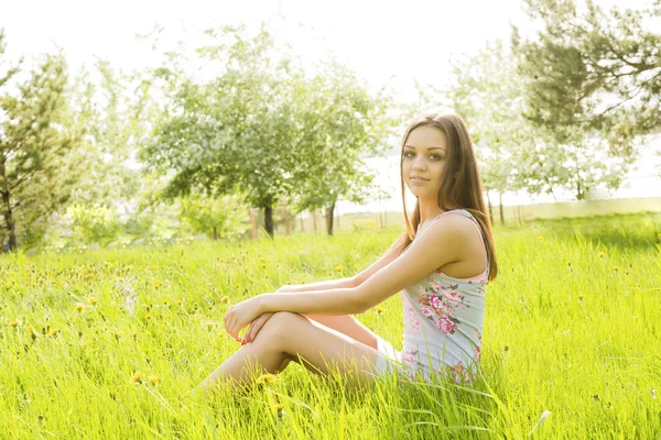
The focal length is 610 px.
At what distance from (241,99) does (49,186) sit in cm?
503

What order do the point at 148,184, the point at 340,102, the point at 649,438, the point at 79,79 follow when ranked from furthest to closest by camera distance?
the point at 79,79 → the point at 148,184 → the point at 340,102 → the point at 649,438

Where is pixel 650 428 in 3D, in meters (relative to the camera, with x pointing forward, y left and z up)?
(2.06, -1.07, -0.70)

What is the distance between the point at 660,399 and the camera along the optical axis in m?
2.19

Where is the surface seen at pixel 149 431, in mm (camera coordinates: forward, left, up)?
(2404, 709, -830)

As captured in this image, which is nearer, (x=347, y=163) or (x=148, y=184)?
(x=347, y=163)

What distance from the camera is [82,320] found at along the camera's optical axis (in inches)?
162

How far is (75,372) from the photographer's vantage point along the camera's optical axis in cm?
300

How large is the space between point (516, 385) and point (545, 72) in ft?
29.9

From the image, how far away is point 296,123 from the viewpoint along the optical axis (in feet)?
45.4

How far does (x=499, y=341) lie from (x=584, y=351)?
0.42 m

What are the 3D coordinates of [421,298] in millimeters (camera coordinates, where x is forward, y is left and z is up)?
(2684, -397, -344)

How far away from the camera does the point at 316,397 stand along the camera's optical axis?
251 centimetres

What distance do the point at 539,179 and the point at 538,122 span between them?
41.1 ft

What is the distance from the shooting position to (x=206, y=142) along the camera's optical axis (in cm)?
1324

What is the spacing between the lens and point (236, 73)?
14016mm

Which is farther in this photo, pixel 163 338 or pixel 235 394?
pixel 163 338

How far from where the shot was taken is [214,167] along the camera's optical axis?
14531 mm

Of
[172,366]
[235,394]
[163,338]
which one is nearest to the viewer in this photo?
[235,394]

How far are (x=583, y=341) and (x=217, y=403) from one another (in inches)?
78.0

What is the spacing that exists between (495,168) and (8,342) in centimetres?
2026

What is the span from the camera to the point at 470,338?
268cm

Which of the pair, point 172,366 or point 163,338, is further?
point 163,338
